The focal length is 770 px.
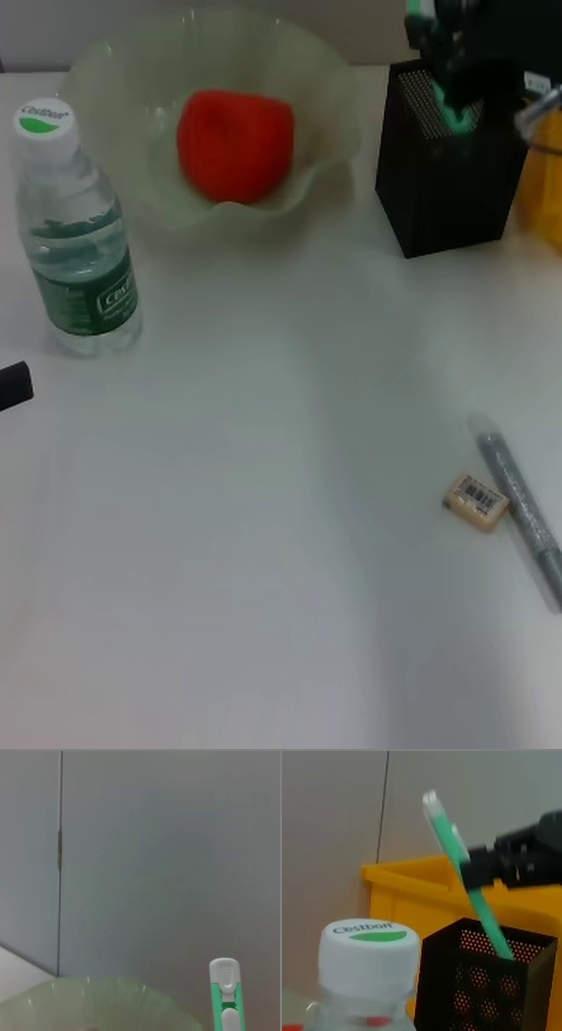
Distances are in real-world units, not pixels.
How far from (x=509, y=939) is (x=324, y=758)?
19.0 cm

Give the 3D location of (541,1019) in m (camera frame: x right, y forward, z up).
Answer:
(0.080, 0.520, -0.086)

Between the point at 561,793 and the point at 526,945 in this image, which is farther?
the point at 561,793

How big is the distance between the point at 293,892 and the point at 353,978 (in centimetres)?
35.2

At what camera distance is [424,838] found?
698 mm

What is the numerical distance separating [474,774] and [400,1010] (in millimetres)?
515

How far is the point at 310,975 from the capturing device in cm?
61.7

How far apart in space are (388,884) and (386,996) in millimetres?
383

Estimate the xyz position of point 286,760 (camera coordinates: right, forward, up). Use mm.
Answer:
(-94, 543, 91)

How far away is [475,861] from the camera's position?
0.469m

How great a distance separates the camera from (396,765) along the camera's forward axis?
0.640 meters

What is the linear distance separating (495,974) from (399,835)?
22.6 centimetres

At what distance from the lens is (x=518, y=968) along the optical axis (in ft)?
1.531

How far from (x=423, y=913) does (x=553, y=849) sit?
19.5cm

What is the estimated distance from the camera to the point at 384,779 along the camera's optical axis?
631 millimetres

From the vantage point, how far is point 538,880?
452 millimetres

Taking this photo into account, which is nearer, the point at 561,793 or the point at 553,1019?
the point at 553,1019

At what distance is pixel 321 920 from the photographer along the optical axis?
612 mm

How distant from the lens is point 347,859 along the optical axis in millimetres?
618

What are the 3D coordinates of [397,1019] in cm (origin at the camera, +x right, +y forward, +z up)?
(-0.7, 24.8, -4.0)
